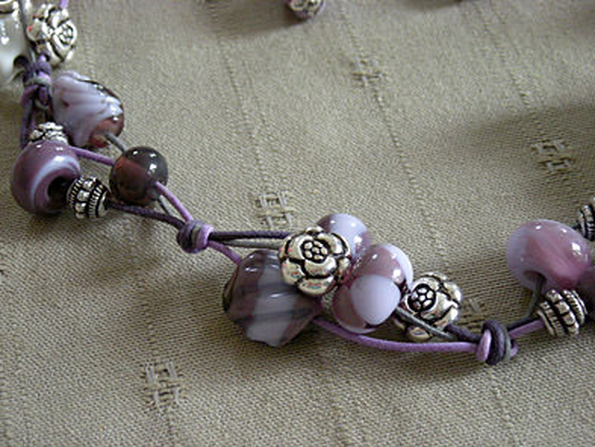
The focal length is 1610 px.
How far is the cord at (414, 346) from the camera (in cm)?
26.3
